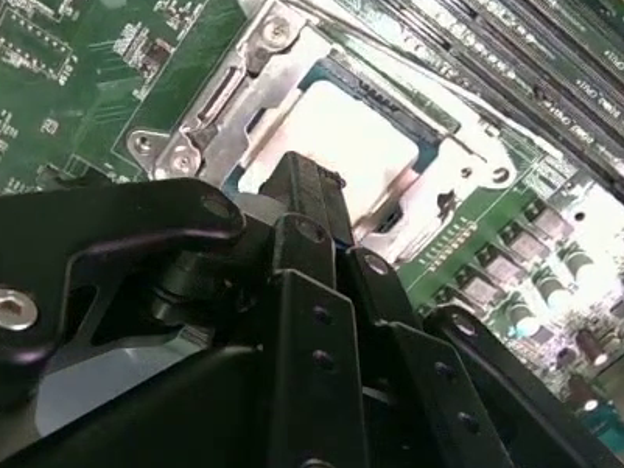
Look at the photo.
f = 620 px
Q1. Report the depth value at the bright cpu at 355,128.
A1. 7.0 inches.

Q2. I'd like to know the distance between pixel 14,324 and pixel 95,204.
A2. 1.2 inches.

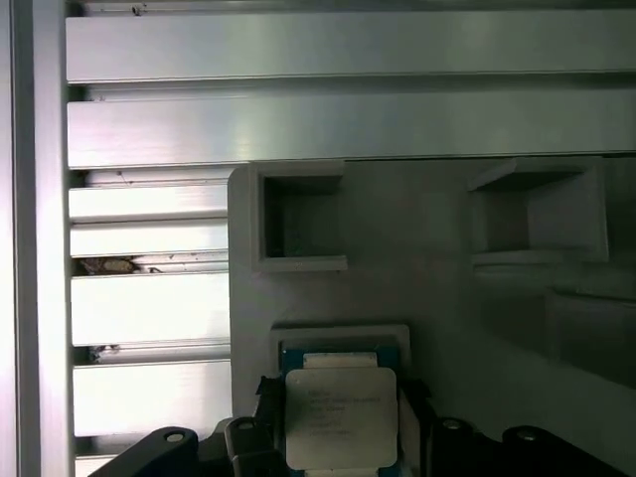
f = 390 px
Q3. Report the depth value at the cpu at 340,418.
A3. 5.7 inches.

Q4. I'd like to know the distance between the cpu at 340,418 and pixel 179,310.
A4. 3.3 inches.

